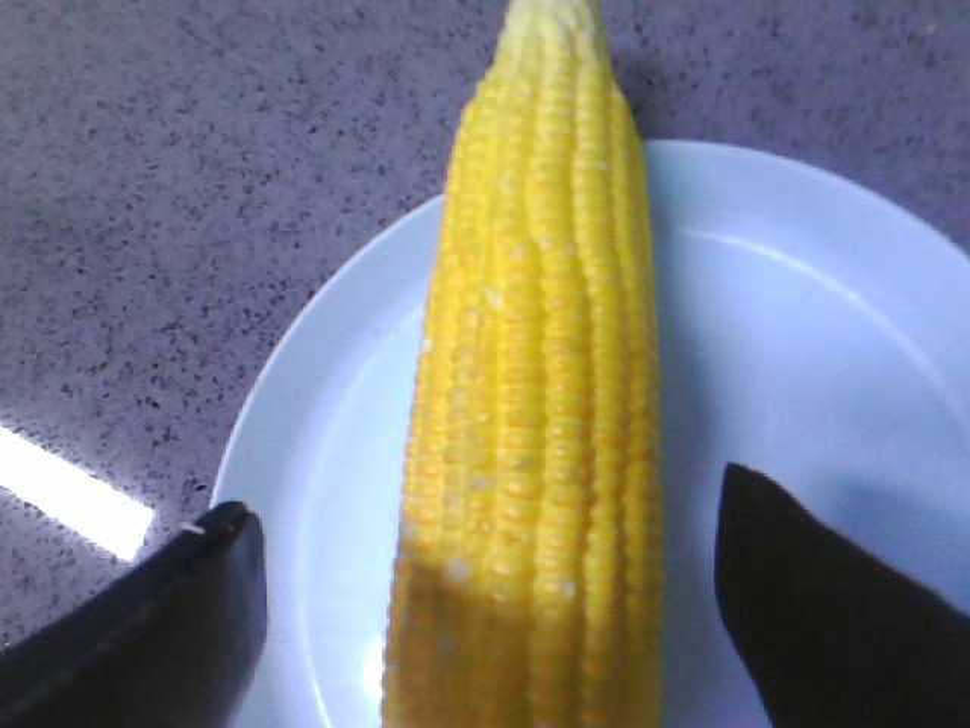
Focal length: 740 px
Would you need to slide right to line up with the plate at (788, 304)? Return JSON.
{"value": true}

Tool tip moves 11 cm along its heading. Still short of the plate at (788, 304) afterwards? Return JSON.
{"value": false}

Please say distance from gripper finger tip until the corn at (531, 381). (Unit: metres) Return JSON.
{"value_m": 0.030}

